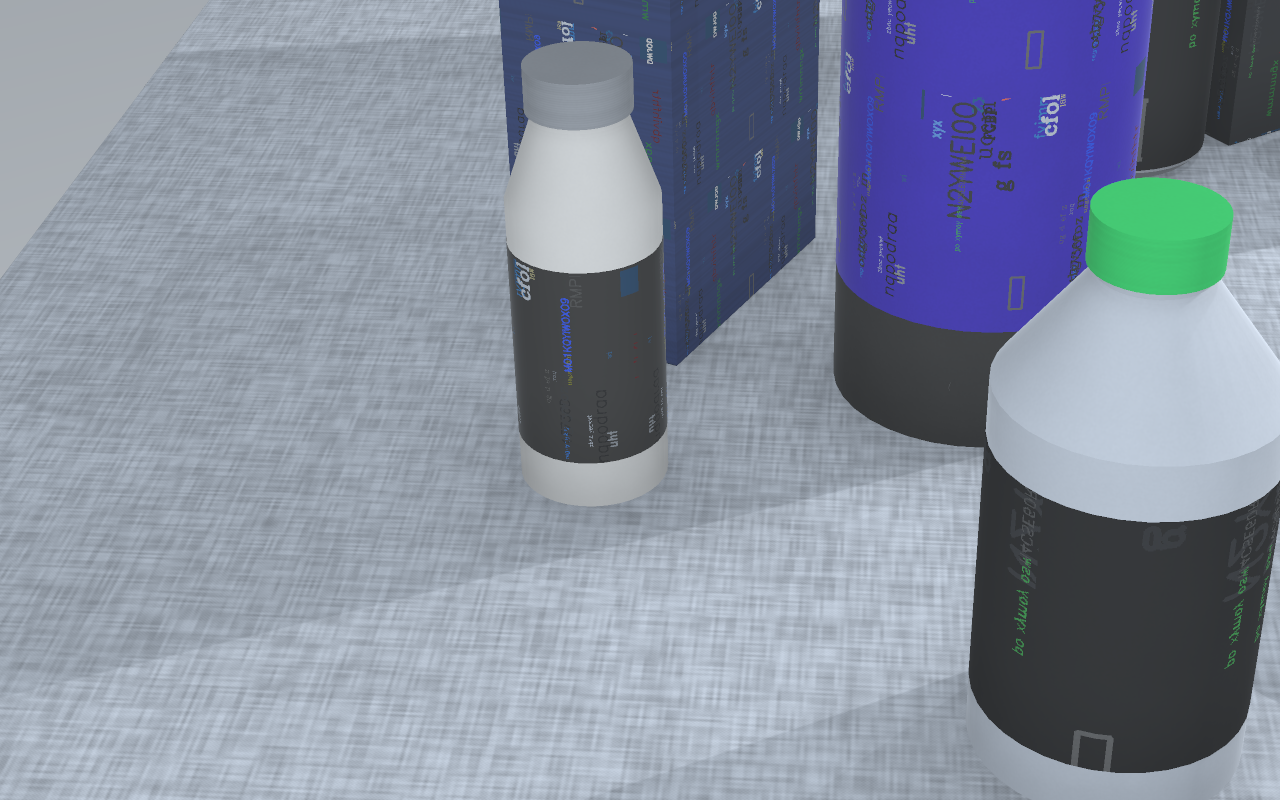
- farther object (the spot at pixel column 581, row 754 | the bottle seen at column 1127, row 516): spot at pixel column 581, row 754
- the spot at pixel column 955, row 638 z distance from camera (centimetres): 56.6
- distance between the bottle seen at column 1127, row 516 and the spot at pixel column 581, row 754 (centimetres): 15.2
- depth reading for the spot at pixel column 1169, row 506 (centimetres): 45.8
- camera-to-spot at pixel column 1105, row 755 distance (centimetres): 49.5
